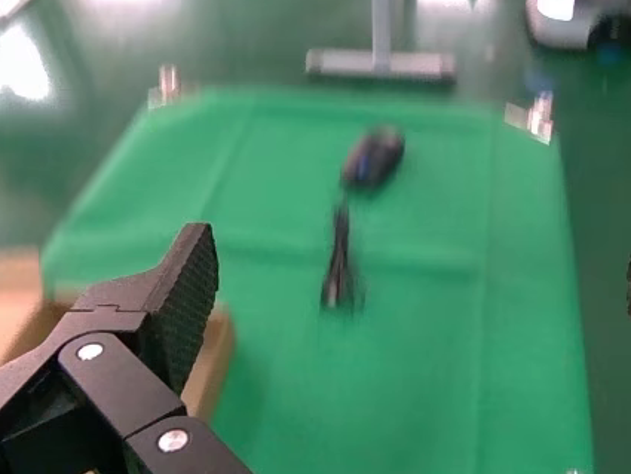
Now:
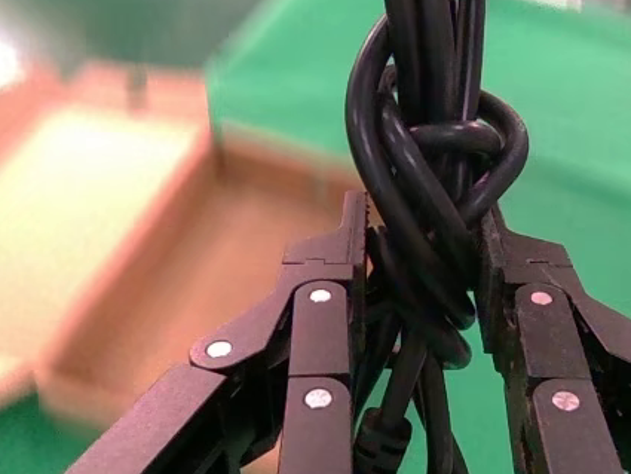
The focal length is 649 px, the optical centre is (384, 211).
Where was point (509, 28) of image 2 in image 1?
[322, 137]
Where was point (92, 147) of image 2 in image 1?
out of view
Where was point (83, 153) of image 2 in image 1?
out of view
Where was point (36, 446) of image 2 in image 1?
out of view
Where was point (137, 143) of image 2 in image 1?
out of view
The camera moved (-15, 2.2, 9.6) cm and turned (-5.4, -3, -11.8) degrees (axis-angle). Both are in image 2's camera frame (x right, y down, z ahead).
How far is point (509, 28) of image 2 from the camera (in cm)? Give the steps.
Same point in image 1: (322, 137)
Lens distortion: small
Corrected for the turn = (322, 137) rotated by (5.4, 3, 11.8) degrees = (378, 67)
Disparity in x = 378 - 509 = -131 px
Pixels from centre = 378 - 384 = -6 px
Depth = (focal length · move right - pixels from centre · move ahead) / disparity = (649 · (-15) - (-6) · 9.6) / (-131) = (-9735 - (-57.6)) / (-131) = -9677.4 / (-131) = 73.9 cm
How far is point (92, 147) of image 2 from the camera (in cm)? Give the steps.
Same point in image 1: out of view, so can't triangulate
Depth by eye ≈ 54.3 cm
